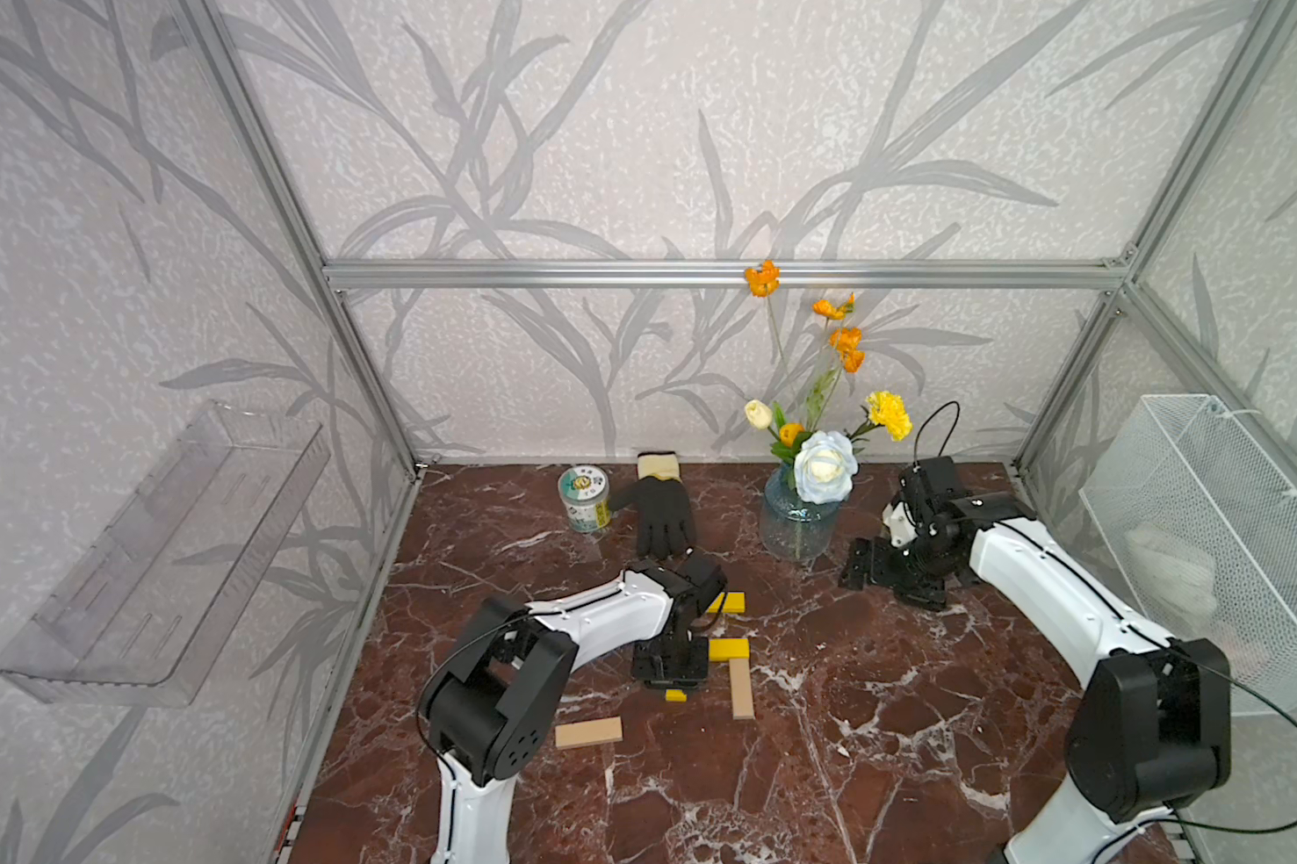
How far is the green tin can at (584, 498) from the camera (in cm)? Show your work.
Endpoints: (579, 464), (590, 533)
True span ≈ 12.1 cm
Apparent span = √((590 - 579)² + (533 - 464)²) = 70 px
Focal length ≈ 650 px
Distance = focal length × true span / apparent span = 650 × 12.1 / 70 = 112.4 cm
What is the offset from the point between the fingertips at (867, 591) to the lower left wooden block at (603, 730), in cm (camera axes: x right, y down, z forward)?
-36.6, 19.2, -0.4
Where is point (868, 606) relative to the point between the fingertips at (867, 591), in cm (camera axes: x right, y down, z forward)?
3.9, 4.0, 13.8
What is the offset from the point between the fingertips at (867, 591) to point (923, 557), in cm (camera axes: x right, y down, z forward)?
2.2, -5.7, -15.6
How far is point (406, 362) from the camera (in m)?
1.103
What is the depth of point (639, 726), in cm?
90.7
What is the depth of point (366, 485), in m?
1.139
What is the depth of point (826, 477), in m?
0.767
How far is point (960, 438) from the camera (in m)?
1.250
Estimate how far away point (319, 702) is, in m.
0.982
